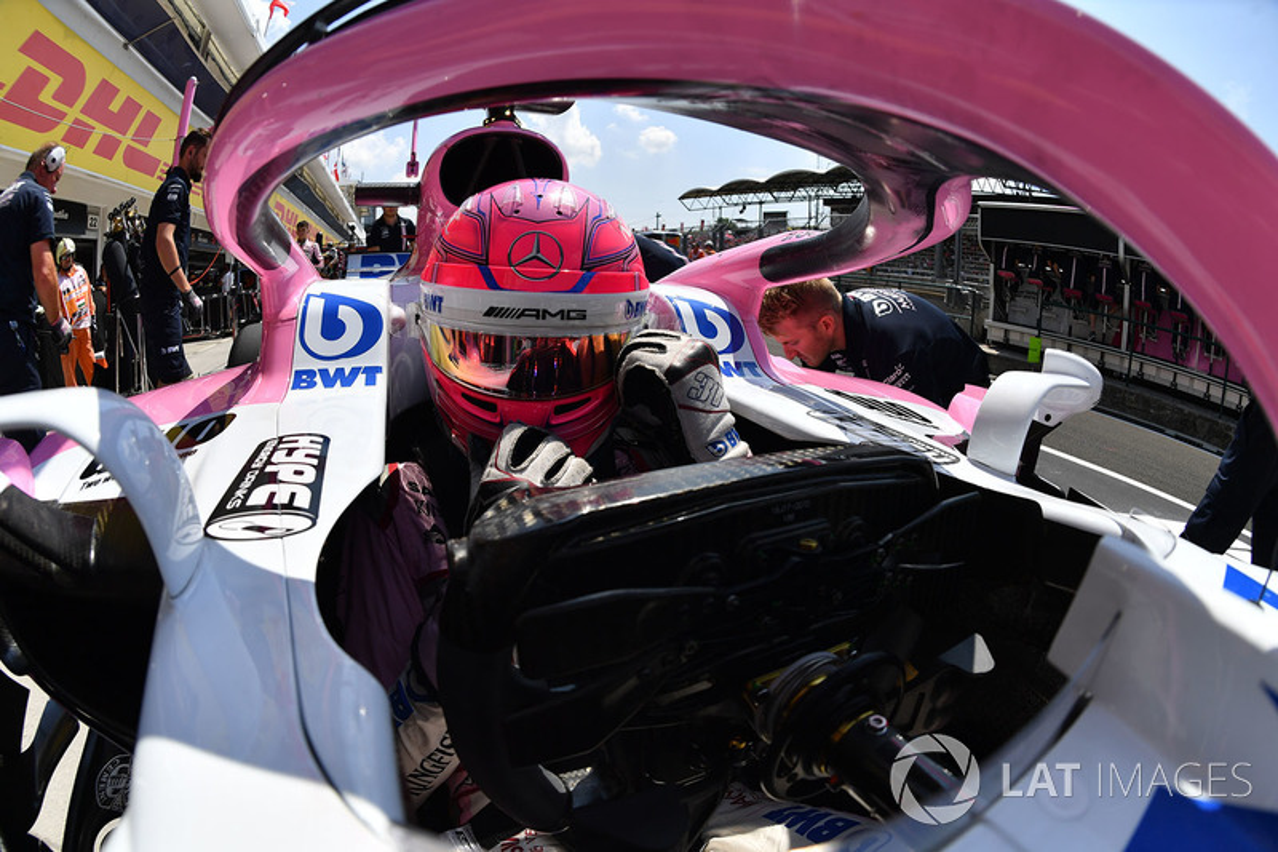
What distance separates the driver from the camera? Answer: 33.2 in
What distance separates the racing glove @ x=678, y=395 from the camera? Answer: 34.8 in
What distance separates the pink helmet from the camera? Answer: 33.5 in
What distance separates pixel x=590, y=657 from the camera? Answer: 22.2 in
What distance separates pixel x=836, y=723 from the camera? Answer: 23.7 in
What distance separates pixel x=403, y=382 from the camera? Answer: 44.9 in
